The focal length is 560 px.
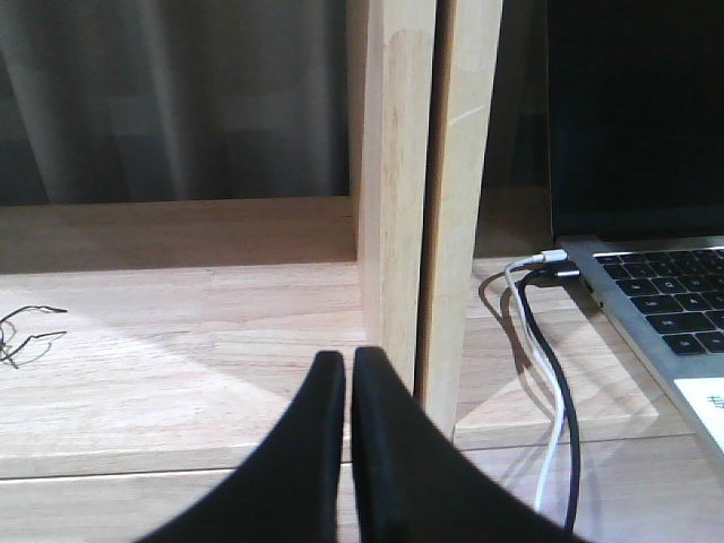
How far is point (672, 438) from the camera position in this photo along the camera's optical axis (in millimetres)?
305

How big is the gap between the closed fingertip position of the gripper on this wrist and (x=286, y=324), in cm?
25.5

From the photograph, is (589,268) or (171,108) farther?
(171,108)

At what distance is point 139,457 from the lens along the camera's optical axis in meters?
0.29

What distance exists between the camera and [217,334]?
0.36 meters

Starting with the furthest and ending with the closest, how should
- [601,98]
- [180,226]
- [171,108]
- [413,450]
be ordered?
1. [171,108]
2. [180,226]
3. [601,98]
4. [413,450]

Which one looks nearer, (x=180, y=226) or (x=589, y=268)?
(x=589, y=268)

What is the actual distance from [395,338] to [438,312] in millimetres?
23

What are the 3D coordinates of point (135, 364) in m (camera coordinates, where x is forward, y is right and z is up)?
(0.341, -0.130, -0.071)

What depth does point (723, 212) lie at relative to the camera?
17.80 inches

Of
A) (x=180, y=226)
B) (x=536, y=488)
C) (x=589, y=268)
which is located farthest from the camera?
(x=180, y=226)

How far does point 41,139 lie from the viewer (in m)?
0.58

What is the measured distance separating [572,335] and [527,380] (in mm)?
58

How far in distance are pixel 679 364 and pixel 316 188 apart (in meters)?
0.41

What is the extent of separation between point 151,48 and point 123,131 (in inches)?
3.78

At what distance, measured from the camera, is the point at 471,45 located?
0.661 feet

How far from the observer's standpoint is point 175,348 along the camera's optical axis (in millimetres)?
353

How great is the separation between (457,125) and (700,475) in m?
0.26

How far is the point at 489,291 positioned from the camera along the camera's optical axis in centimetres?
40.9

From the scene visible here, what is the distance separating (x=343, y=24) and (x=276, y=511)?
1.813ft

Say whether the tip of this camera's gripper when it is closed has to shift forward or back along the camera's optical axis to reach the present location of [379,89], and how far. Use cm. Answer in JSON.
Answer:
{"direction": "forward", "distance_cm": 9.6}

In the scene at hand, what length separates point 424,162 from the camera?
0.719ft

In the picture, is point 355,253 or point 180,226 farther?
point 180,226

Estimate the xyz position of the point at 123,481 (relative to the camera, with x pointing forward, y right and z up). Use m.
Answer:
(0.296, -0.119, -0.123)

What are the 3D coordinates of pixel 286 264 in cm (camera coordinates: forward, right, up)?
(43.7, -4.9, -1.2)

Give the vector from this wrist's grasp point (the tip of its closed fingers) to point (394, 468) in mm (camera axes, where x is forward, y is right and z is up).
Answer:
(-48, 6, 1)

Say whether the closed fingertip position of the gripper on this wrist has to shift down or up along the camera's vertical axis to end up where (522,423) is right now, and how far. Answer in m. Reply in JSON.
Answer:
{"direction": "down", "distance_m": 0.064}
